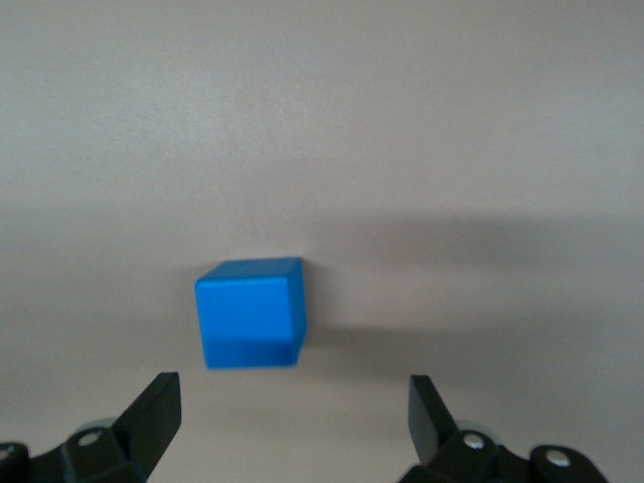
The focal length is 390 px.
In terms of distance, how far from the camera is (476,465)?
0.10 meters

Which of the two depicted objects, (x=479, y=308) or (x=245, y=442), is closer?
(x=479, y=308)

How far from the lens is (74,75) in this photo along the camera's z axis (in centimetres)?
23.2

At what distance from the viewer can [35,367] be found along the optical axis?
268mm

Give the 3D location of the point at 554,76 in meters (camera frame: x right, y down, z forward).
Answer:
(0.128, -0.093, 0.215)

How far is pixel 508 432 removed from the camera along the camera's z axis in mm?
254

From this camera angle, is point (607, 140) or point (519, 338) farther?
point (519, 338)

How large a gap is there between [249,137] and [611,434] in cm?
29.7

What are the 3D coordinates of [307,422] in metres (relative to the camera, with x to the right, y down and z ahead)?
(-0.012, 0.121, 0.262)

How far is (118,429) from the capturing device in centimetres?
11.3

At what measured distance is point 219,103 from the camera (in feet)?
0.75

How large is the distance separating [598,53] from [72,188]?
1.046ft

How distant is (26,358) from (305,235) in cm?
21.4

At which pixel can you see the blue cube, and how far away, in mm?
[252,312], 204 mm

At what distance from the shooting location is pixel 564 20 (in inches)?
8.27

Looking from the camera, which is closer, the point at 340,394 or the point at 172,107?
the point at 172,107

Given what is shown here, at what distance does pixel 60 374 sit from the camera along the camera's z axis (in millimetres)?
268

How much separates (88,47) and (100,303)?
159mm
